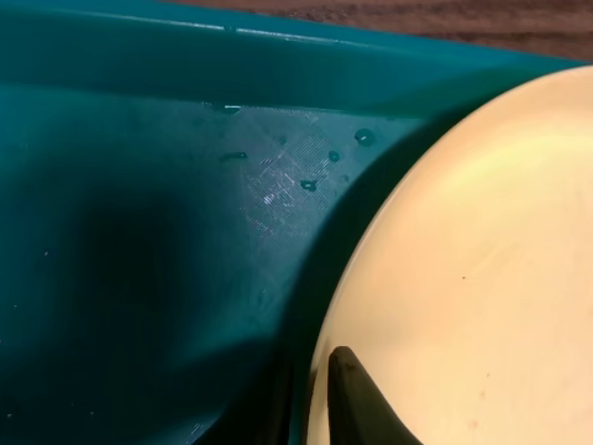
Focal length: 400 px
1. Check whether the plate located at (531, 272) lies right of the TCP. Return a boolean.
true
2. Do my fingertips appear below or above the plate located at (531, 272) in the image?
below
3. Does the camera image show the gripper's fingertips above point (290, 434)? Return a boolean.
true
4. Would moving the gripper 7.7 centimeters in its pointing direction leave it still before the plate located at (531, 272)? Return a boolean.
false
